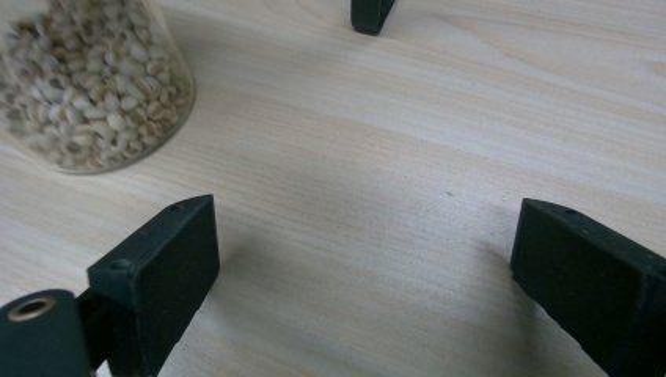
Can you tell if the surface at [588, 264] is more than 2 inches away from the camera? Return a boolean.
true
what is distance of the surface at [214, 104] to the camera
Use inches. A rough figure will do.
5 inches
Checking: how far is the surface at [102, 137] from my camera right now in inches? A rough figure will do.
4 inches
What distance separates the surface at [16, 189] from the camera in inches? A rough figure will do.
5 inches
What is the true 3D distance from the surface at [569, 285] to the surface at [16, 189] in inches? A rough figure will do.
6 inches
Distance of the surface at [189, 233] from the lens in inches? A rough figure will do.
3 inches
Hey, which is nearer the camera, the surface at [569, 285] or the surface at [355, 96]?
the surface at [569, 285]
